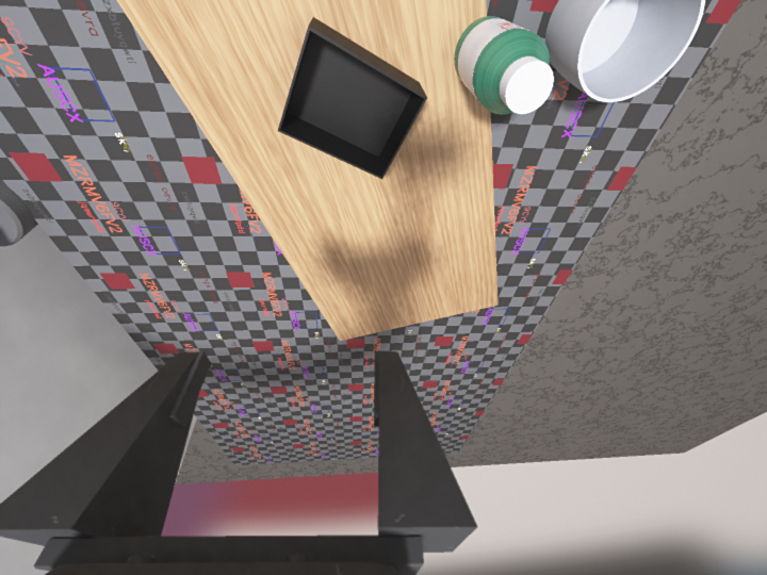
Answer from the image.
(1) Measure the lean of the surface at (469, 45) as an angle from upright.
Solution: 0°.
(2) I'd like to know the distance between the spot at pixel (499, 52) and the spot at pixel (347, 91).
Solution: 135 millimetres.
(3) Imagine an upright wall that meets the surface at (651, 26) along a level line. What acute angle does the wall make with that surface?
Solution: 4°.
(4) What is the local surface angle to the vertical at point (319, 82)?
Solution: 90°.
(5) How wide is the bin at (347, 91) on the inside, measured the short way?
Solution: 74 millimetres.
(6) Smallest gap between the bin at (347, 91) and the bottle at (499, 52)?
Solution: 32 millimetres.
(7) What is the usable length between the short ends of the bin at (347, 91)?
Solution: 96 millimetres.
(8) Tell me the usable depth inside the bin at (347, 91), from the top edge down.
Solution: 44 millimetres.
